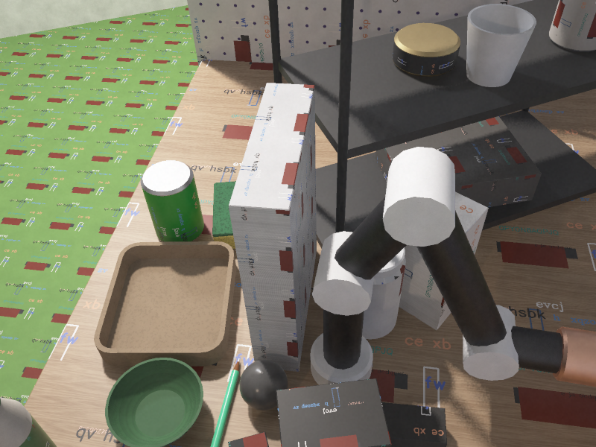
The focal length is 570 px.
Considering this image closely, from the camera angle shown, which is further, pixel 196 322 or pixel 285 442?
pixel 196 322

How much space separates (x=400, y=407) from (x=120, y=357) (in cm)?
34.2

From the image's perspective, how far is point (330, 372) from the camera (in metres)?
0.659

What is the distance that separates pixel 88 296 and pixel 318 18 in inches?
27.13

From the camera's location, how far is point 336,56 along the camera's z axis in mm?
776

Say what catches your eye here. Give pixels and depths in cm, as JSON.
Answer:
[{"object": "box", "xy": [416, 425], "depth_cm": 61.3}, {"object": "can", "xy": [425, 49], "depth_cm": 71.3}, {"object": "ball", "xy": [262, 384], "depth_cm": 63.1}]

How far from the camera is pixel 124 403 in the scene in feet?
2.177

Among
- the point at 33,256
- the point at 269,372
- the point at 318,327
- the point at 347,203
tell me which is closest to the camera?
the point at 269,372

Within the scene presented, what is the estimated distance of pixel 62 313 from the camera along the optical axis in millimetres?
1670

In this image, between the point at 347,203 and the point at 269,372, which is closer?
the point at 269,372

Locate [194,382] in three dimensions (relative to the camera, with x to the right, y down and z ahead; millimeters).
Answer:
(-121, 187, 667)

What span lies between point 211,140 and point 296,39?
0.994 ft

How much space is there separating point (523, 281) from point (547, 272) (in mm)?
42

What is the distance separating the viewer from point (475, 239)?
664 mm

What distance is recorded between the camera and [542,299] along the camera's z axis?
76.4 centimetres

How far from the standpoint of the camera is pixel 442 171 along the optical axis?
1.513 feet

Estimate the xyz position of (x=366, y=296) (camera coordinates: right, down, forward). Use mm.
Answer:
(65, 70, 539)

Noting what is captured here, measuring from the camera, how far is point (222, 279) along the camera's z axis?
801 millimetres
